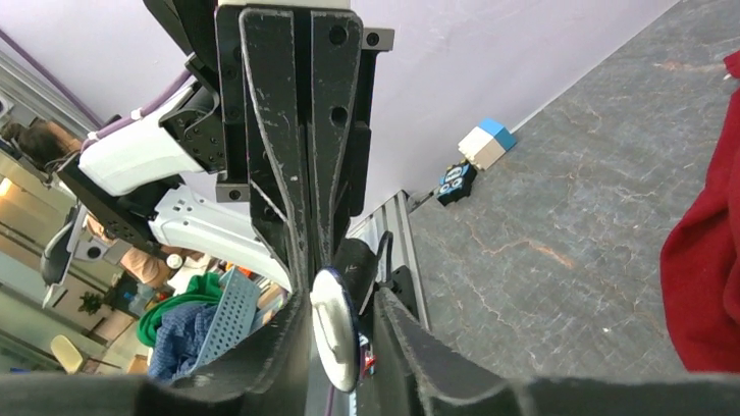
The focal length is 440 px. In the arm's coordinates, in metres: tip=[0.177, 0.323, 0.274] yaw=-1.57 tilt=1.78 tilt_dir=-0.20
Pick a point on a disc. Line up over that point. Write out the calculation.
Disc: pixel (334, 323)
Spot straight below the gripper: (341, 295)
Error right in the image ≈ -0.004 m
Error up in the image ≈ -0.010 m
Image right, in the arm's axes = (cos(yaw), sin(yaw)) = (cos(-1.57), sin(-1.57)) = (0.001, -1.000)
Image up, in the arm's axes = (-sin(yaw), cos(yaw)) = (1.000, 0.001)
Move = error right × image right + error up × image up = -0.004 × (0.001, -1.000) + (-0.010) × (1.000, 0.001) = (-0.010, 0.004) m
Target = tip + move = (0.177, 0.323) + (-0.010, 0.004) = (0.167, 0.327) m
Distance to move = √((-0.010)² + 0.004²) = 0.011 m
Lined up to begin with (within 0.02 m)? 0.011 < 0.02, so yes
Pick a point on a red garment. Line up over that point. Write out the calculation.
Red garment: pixel (722, 247)
Spot straight below the gripper: (341, 295)
Error right in the image ≈ 0.141 m
Error up in the image ≈ 0.139 m
Image right, in the arm's axes = (cos(yaw), sin(yaw)) = (cos(-1.57), sin(-1.57)) = (0.001, -1.000)
Image up, in the arm's axes = (-sin(yaw), cos(yaw)) = (1.000, 0.001)
Move = error right × image right + error up × image up = 0.141 × (0.001, -1.000) + 0.139 × (1.000, 0.001) = (0.139, -0.141) m
Target = tip + move = (0.177, 0.323) + (0.139, -0.141) = (0.316, 0.182) m
Distance to move = √(0.139² + (-0.141)²) = 0.198 m
Lined up to begin with (within 0.02 m)? 0.198 ≥ 0.02, so no
